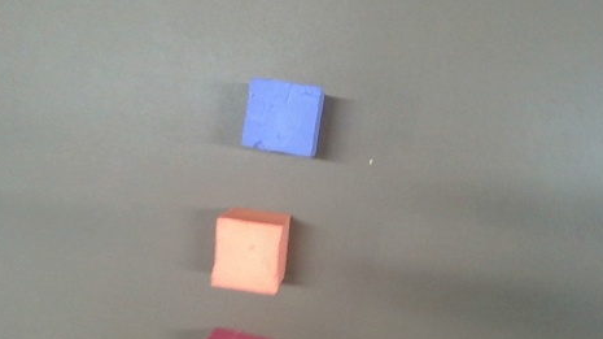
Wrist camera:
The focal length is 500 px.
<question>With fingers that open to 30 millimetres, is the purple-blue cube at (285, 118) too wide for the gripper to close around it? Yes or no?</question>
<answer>Yes.</answer>
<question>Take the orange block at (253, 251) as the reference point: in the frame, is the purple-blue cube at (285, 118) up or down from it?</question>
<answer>up</answer>
